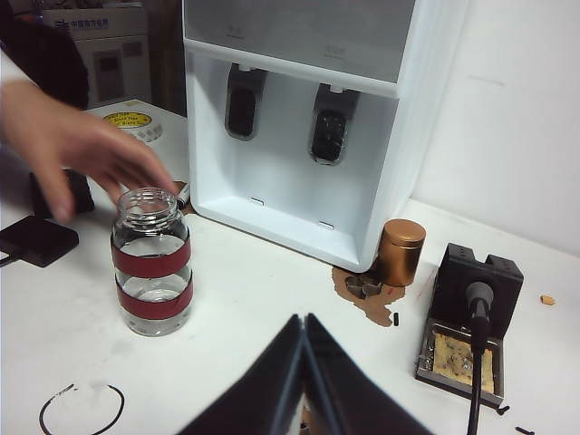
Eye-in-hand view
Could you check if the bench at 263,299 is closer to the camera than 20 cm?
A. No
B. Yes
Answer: A
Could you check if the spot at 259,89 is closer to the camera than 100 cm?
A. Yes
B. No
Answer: A
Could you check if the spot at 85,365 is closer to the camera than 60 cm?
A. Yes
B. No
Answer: A
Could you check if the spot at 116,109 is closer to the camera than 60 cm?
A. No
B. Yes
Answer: A
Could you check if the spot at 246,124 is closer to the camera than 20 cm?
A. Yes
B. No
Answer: B
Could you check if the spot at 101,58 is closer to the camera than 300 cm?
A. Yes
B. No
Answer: A
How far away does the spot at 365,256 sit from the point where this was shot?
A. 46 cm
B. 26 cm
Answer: A
